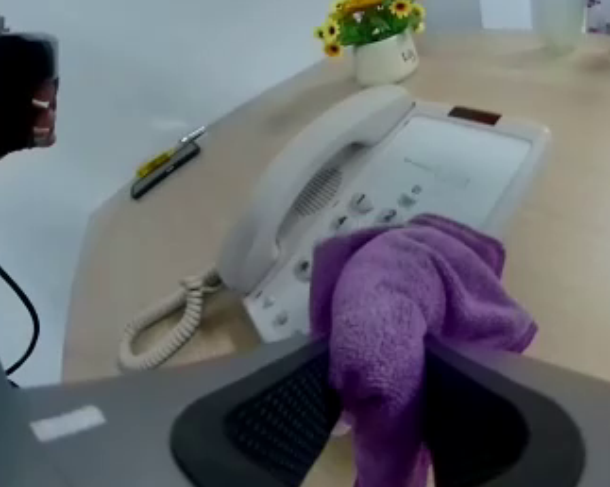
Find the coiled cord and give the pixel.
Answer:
(165,327)

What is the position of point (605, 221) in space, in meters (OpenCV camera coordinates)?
(0.202, -0.008, 0.126)

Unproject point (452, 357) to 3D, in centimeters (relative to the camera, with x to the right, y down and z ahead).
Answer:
(4.3, 3.7, 7.8)

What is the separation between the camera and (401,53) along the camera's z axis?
402 mm

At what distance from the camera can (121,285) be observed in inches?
14.56

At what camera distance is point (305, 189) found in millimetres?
212

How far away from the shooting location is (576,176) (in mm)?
158

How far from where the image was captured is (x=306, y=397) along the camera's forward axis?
0.09 meters

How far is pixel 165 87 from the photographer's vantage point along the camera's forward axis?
0.65 meters

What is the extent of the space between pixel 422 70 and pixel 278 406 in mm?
539

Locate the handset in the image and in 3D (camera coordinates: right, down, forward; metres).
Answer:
(291, 163), at (-0.010, -0.054, 0.193)

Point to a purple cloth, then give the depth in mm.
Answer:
(410, 293), 101 mm

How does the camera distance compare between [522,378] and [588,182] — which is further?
[588,182]

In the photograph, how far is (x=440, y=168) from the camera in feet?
0.51

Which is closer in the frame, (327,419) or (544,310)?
(327,419)

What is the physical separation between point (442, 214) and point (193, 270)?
26.4 cm

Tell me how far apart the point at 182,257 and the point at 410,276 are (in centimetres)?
30.3

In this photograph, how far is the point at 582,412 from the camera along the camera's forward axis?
3.9 centimetres

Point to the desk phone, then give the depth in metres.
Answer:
[401,168], 0.176 metres

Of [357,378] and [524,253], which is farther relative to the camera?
[524,253]

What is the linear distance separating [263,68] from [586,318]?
87.5 centimetres
